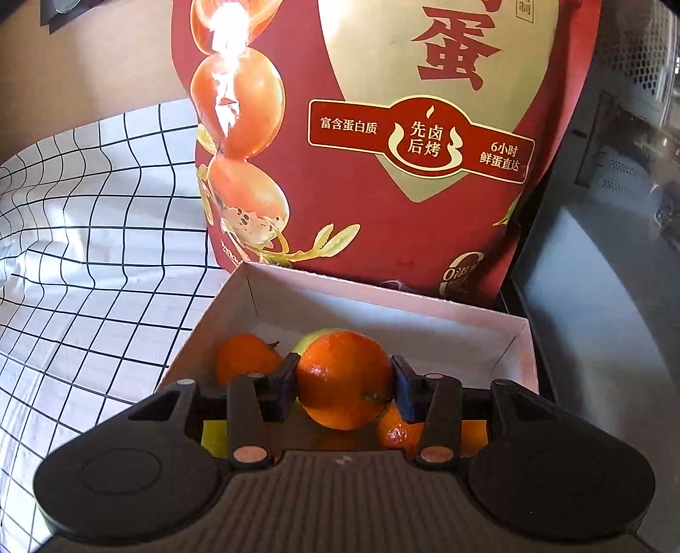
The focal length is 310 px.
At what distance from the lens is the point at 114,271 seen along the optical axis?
0.27 meters

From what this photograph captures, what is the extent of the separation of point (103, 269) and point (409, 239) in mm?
309

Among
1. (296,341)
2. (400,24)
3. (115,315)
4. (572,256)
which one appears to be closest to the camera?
(400,24)

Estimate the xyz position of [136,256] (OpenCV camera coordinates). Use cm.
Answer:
(-21.5, -3.0, 27.8)

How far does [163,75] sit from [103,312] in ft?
0.79

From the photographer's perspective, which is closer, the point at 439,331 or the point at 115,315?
the point at 439,331

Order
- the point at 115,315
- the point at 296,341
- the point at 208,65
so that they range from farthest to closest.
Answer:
the point at 115,315
the point at 296,341
the point at 208,65

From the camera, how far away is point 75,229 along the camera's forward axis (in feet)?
0.83

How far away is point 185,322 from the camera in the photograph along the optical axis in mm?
255

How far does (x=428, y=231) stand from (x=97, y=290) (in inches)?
13.44

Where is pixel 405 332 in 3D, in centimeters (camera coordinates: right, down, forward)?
(4.1, 3.1, 20.8)

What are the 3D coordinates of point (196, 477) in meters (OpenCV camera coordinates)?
(-0.027, 0.035, 0.046)

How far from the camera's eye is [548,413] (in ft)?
0.22

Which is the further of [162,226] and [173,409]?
[162,226]

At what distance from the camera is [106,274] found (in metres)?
0.27

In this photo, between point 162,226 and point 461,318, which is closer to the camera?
point 461,318

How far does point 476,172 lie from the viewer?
144mm

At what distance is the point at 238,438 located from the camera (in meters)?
0.06

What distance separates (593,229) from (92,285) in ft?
1.53

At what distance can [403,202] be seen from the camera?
0.17 meters

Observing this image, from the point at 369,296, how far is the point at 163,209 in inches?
9.22

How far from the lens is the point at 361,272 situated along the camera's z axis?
20.0cm

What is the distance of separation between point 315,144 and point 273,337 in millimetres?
138
